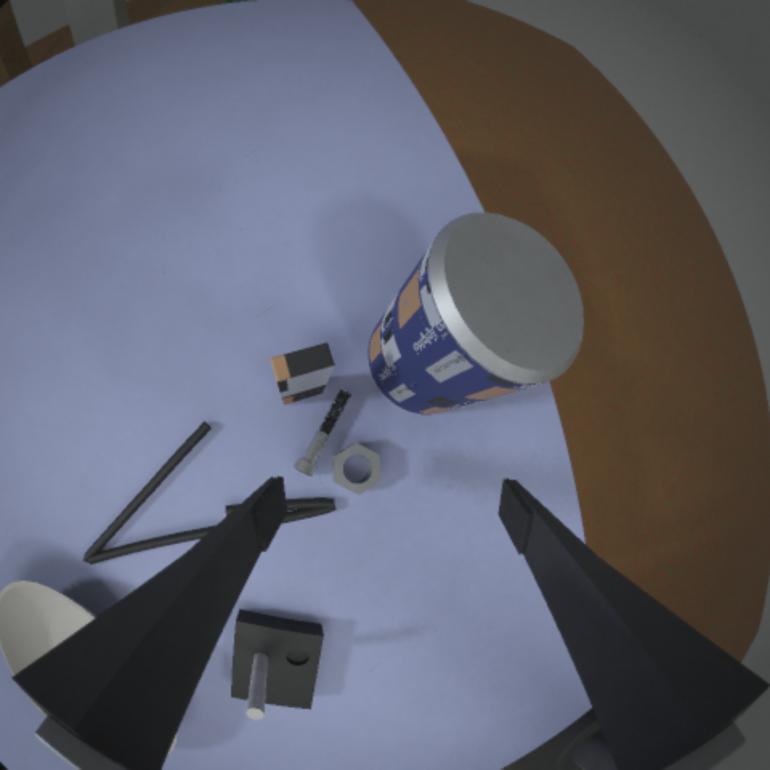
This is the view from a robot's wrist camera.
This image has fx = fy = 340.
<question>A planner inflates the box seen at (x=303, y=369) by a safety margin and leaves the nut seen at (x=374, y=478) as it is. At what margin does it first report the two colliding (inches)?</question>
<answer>around 1.4 inches</answer>
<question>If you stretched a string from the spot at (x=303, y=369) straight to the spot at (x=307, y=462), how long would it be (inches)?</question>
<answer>around 2.7 inches</answer>
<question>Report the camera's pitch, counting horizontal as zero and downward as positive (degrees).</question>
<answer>around 72 degrees</answer>
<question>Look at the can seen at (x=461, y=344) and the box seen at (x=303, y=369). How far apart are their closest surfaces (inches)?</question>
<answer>around 1.2 inches</answer>
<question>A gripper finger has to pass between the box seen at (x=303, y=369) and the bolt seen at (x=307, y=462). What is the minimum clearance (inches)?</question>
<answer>around 0.3 inches</answer>
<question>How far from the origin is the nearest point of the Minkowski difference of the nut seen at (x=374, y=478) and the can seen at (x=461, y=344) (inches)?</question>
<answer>around 1.3 inches</answer>
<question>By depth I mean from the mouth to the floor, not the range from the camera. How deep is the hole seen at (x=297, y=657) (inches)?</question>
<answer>around 0.2 inches</answer>
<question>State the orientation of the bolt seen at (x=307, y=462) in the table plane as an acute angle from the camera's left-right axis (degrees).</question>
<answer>around 62 degrees</answer>
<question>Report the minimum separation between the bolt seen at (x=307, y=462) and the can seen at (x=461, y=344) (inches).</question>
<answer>around 0.7 inches</answer>
